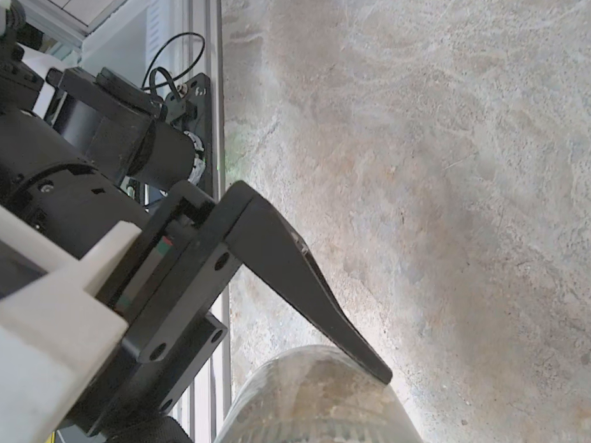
> Need depth of the surface at [241, 152] from the camera. Give it in inches. A rough figure will do. Just the number.
19
> Need depth of the surface at [69, 378] from the camera. Give it in inches. A rough figure will do. Just the number.
3
> Need depth of the surface at [549, 168] from the camera. Give it in inches. A rough figure will do. Just the number.
11
> Need depth of the surface at [439, 131] from the camera. Give it in inches. A rough figure will do. Just the number.
13
> Need depth of the surface at [165, 23] from the camera. Give it in inches. A rough figure will do. Just the number.
25
